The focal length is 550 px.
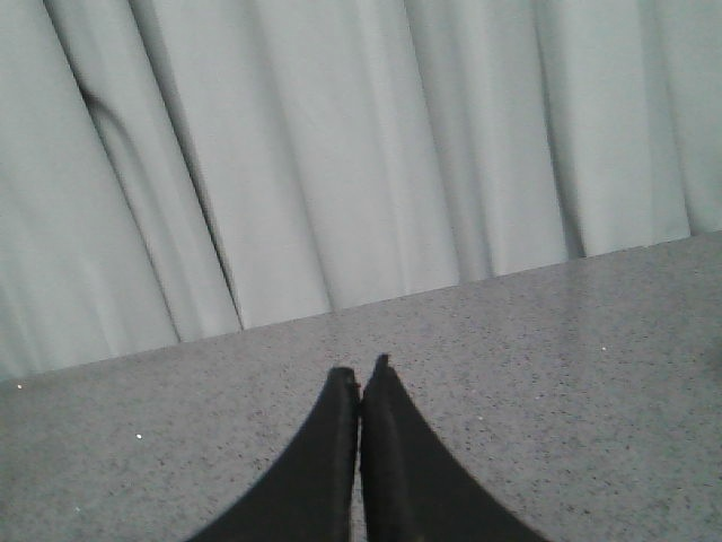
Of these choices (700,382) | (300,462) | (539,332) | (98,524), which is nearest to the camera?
(300,462)

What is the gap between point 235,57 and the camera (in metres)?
0.552

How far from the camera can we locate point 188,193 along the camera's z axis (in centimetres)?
58.6

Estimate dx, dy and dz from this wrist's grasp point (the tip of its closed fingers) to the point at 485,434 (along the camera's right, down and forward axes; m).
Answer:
(0.090, 0.101, 0.288)

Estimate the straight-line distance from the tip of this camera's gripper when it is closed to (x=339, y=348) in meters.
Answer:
0.452

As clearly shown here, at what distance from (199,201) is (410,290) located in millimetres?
260

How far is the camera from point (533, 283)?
629mm

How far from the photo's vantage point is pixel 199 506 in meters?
0.388

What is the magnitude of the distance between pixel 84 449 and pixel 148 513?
0.404ft

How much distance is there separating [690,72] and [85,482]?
740 mm

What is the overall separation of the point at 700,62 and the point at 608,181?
0.567 ft

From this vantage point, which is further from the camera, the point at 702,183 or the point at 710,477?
the point at 702,183

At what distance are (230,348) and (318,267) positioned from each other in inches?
5.25

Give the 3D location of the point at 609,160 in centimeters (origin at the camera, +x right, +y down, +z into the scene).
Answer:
(28.1, -9.9, 63.6)

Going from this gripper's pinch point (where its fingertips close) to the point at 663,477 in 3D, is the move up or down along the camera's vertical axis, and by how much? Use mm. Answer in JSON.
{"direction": "down", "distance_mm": 105}

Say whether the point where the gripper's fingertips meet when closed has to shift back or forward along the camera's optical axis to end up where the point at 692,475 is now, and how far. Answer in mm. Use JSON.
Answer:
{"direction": "forward", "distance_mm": 221}

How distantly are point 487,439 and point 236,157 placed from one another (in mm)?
367

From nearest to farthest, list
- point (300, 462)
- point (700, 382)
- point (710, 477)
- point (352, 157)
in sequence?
1. point (300, 462)
2. point (710, 477)
3. point (700, 382)
4. point (352, 157)

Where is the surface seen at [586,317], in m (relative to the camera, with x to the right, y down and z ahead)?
(0.216, 0.067, 0.538)

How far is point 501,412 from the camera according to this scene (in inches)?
16.72

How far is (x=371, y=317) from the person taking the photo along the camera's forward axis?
2.022 feet

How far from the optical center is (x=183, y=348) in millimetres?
626

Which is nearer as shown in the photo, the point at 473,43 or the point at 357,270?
the point at 473,43

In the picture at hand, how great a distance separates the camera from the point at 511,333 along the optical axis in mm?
532

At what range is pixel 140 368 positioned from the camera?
1.958 feet

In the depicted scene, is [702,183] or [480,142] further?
[702,183]

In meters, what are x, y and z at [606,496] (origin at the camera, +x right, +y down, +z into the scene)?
(0.146, 0.147, 0.334)
